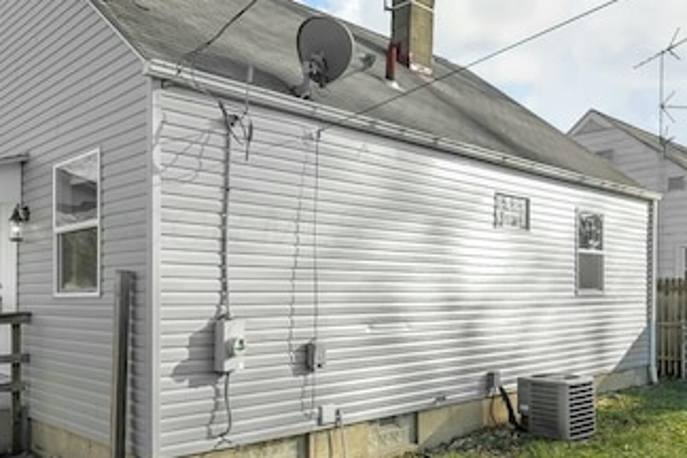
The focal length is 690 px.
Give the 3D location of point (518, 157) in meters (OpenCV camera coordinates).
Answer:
(2.21, -0.93, 9.49)

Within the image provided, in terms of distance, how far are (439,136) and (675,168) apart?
13972 millimetres

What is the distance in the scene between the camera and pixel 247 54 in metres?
6.99

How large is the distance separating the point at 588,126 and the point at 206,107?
59.2ft

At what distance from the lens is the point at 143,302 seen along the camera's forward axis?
5341 mm

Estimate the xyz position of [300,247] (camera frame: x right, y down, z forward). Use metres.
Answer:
(-0.42, 0.17, 6.47)

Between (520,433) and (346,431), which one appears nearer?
(346,431)

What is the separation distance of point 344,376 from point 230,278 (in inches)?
68.5

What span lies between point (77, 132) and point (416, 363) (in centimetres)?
435

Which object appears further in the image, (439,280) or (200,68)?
(439,280)

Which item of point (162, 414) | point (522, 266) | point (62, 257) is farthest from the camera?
point (522, 266)

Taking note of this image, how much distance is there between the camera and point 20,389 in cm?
671

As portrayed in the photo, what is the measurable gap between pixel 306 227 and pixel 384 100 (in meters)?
2.43

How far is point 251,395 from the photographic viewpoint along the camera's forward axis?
5967 millimetres

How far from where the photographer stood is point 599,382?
1135cm

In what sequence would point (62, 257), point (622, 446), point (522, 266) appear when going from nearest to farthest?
point (62, 257) → point (622, 446) → point (522, 266)

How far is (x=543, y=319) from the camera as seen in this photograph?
10038 millimetres

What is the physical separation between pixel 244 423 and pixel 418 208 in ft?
10.6

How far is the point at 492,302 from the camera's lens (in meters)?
9.07

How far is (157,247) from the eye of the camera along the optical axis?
17.4ft

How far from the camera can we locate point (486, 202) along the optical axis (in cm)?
906

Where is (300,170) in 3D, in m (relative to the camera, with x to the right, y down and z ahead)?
(-0.43, -0.55, 6.53)
